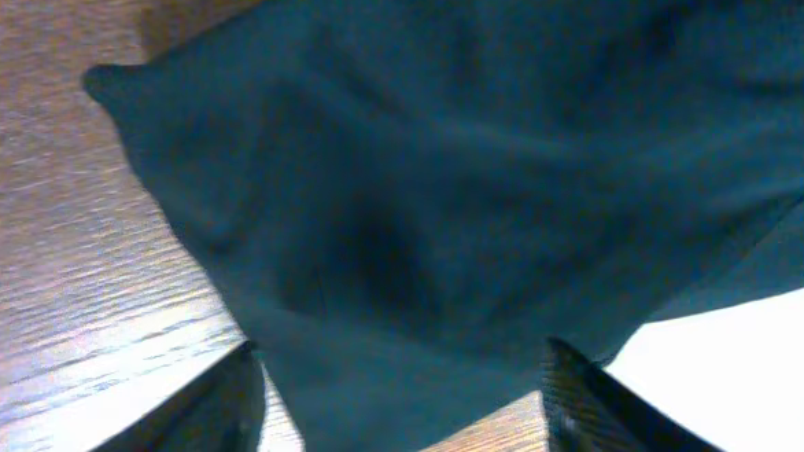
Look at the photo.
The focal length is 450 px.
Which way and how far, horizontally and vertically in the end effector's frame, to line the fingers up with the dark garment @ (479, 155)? 2 cm to the right, 3 cm up
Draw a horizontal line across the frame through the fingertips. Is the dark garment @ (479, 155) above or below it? above
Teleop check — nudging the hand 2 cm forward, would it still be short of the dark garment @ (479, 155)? yes
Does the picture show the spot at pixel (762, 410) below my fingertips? yes
